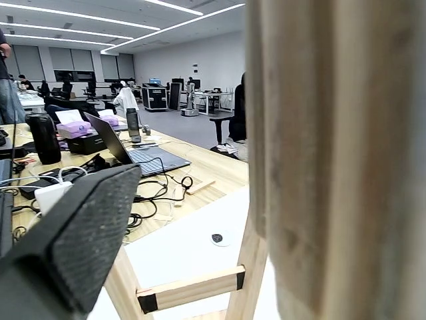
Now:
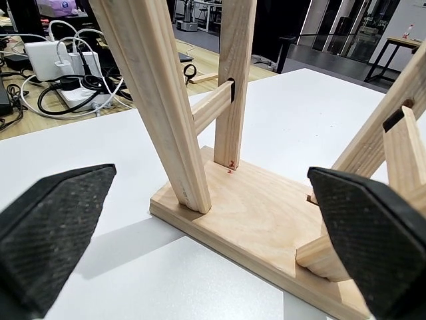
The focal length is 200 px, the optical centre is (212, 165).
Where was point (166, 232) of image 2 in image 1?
out of view
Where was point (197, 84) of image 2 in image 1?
[194, 195]
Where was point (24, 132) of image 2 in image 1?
hidden
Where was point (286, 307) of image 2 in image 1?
out of view
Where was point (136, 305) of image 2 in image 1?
out of view
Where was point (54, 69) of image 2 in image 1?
hidden
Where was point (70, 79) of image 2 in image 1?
hidden
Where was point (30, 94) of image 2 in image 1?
hidden
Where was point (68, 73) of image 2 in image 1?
hidden
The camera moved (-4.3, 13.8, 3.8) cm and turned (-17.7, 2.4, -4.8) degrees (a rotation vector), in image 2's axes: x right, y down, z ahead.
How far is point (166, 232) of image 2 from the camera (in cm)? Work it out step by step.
Same point in image 1: out of view, so can't triangulate
Estimated depth ≈ 23.3 cm
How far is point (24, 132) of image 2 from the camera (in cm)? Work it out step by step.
Same point in image 1: hidden, so can't triangulate
Estimated depth ≈ 36.4 cm
